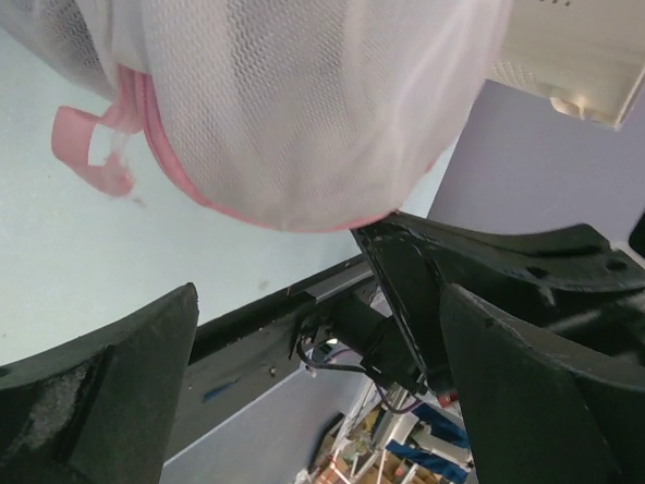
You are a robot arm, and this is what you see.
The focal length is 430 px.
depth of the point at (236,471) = 58.5 centimeters
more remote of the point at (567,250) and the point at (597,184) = the point at (597,184)
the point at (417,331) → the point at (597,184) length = 59.9 centimeters
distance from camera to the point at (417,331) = 19.1 centimeters
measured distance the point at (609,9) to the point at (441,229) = 28.4 centimeters
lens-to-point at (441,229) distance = 18.9 centimeters
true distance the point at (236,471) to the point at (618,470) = 61.7 centimeters
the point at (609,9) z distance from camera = 33.2 centimeters
